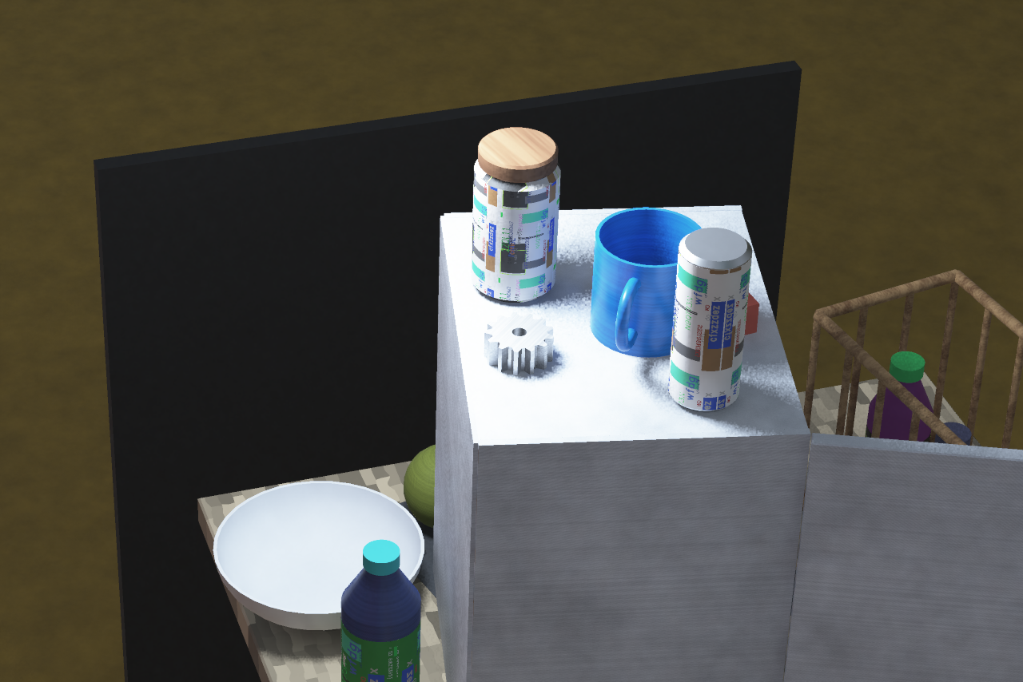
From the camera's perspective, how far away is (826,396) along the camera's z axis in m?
2.790

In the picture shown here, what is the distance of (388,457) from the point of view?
10.322 feet

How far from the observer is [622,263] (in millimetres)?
2147

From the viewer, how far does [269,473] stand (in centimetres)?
310.4

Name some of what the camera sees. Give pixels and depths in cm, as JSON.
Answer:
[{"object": "mug", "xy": [637, 279], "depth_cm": 214.7}, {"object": "jar", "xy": [515, 215], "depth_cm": 219.1}]

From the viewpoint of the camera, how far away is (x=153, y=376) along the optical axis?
117.46 inches

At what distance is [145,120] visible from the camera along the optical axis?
491.5cm

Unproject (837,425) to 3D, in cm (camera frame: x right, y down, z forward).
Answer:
(28.8, 7.4, 254.1)

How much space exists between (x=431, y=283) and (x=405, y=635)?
766 mm

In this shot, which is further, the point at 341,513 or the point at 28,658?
the point at 28,658

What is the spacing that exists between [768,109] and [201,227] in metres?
0.617

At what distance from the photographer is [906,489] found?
2122mm

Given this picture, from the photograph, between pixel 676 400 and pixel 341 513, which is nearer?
pixel 676 400

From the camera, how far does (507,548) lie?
2.148 m

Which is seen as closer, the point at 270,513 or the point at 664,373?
the point at 664,373

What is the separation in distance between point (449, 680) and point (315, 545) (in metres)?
0.231

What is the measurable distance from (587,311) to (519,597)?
0.759 ft

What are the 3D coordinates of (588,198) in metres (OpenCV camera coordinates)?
(0.081, -0.150, 3.036)
